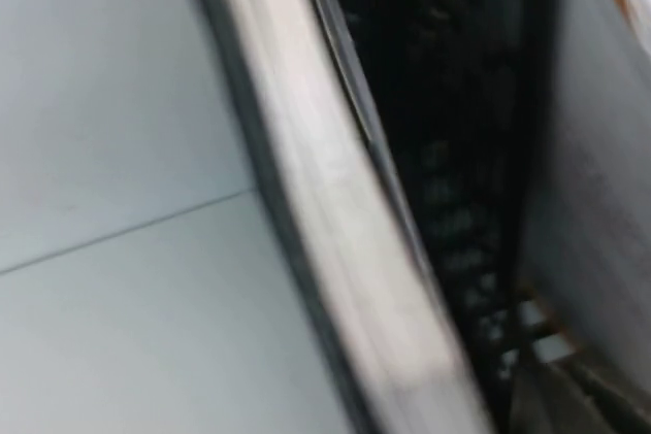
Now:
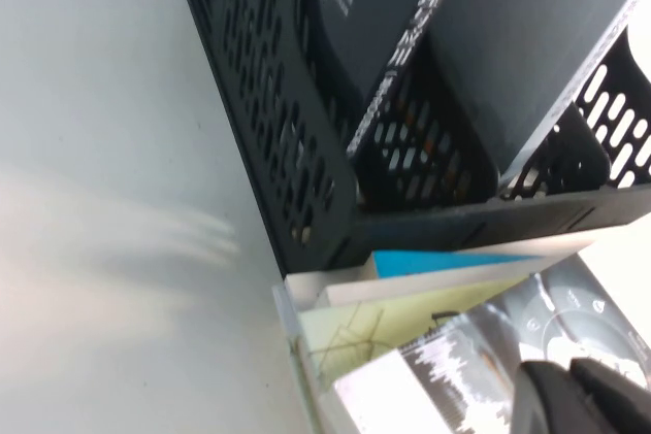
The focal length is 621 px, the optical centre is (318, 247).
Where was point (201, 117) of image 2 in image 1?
[294, 325]
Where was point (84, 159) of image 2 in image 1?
[185, 422]
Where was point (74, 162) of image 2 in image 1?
[177, 429]
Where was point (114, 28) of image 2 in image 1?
[196, 234]
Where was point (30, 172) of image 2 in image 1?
out of view
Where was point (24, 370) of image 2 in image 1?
out of view
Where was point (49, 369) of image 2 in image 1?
out of view
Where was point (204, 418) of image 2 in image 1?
out of view
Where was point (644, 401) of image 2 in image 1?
on the gripper
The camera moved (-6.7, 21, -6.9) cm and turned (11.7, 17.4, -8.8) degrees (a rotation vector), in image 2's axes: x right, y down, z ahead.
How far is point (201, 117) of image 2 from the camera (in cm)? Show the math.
Match in image 1: (294, 325)
Lens distortion: small
Without the rotation = (294, 325) rotated by (-11.7, -17.4, 8.8) degrees = (66, 448)
Shift in y = 448 - 117 = 331 px
Pixels from centre = 448 - 247 = 201 px
Depth = (focal length * move down - pixels from centre * move ahead) / shift = (621 * 21 - 201 * (-6.9)) / 331 = (13041 - (-1386.9)) / 331 = 14427.9 / 331 = 43.6 cm
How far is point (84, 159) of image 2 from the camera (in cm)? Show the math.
Match in image 1: (185, 422)
Lens distortion: small
Without the rotation = (185, 422) rotated by (-11.7, -17.4, 8.8) degrees = (-100, 561)
Shift in y = 561 - 159 = 402 px
Pixels from centre = 561 - 247 = 314 px
Depth = (focal length * move down - pixels from centre * move ahead) / shift = (621 * 21 - 314 * (-6.9)) / 402 = (13041 - (-2166.6)) / 402 = 15207.6 / 402 = 37.8 cm
